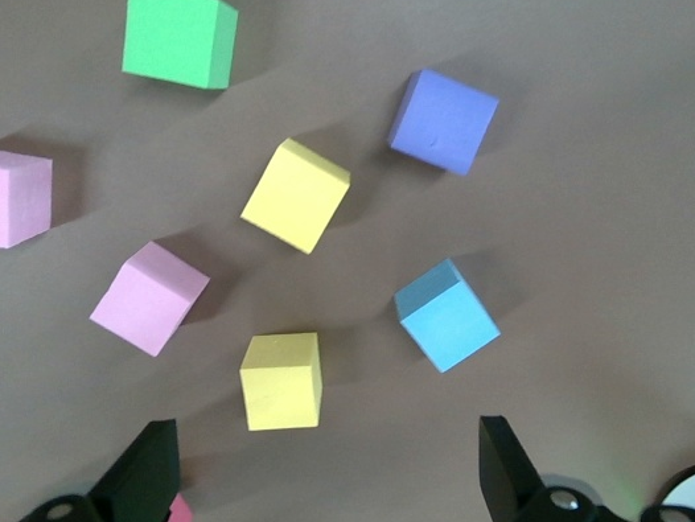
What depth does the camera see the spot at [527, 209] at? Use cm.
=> about 44.6 cm
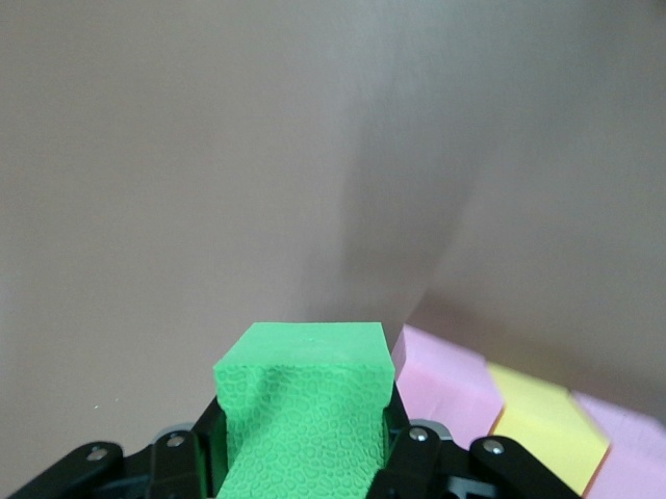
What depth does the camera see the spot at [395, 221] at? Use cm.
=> about 28.3 cm
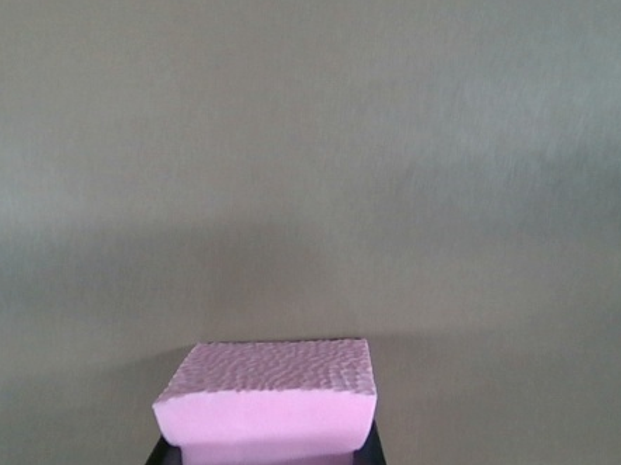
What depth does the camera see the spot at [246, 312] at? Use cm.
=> about 19.3 cm
